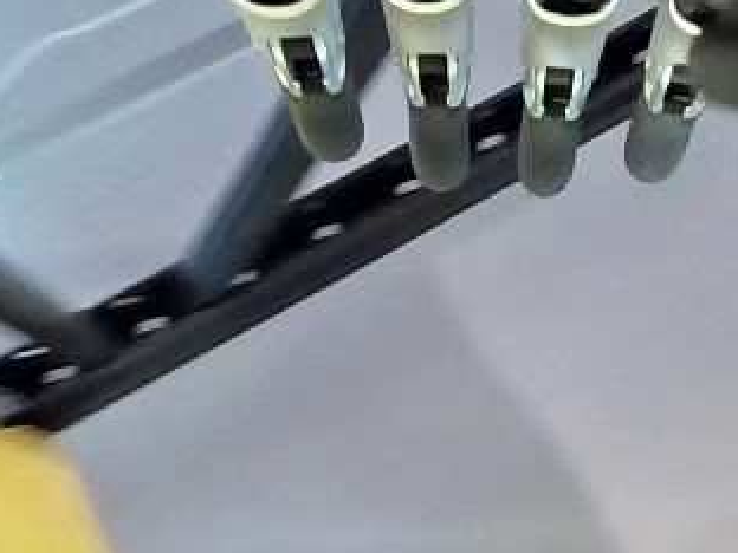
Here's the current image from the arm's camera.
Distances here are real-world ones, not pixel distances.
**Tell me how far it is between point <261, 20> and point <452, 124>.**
6.7 centimeters

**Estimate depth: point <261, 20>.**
Roughly 17.6 centimeters from the viewpoint.

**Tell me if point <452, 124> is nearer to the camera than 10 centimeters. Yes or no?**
No.

